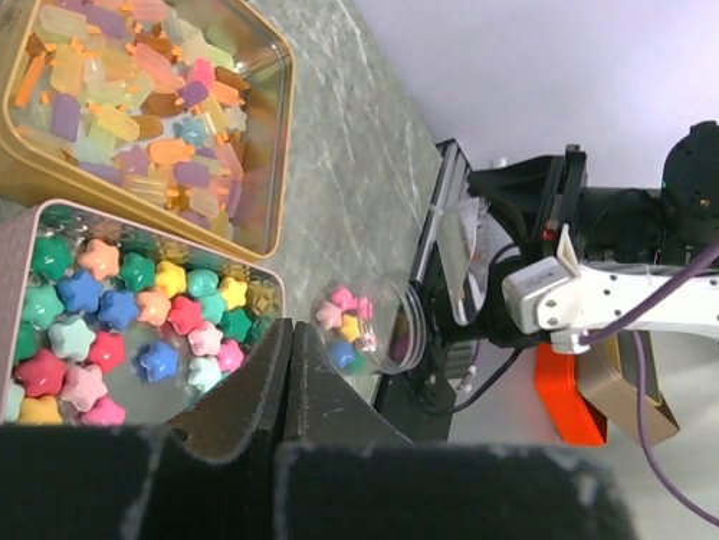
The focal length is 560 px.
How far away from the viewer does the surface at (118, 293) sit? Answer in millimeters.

305 mm

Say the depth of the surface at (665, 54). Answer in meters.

0.671 m

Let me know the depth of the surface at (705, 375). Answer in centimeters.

120.0 cm

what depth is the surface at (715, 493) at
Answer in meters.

1.484 m

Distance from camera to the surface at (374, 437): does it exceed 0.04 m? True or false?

true

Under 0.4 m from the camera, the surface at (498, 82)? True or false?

false

